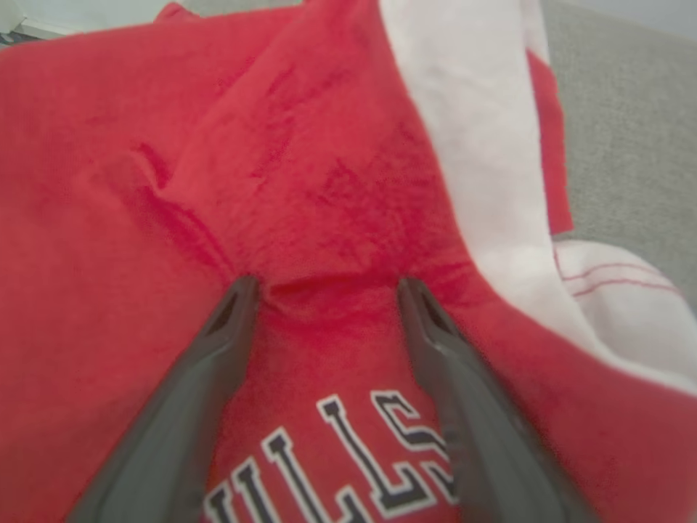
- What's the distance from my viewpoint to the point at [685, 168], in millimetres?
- roughly 119 millimetres
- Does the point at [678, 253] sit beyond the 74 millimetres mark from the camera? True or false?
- true
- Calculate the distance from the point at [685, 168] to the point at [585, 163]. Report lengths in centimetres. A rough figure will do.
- roughly 3 centimetres
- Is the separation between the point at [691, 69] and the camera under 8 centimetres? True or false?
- false
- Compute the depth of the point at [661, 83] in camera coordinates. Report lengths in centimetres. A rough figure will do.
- roughly 14 centimetres
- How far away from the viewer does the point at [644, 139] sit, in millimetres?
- roughly 124 millimetres
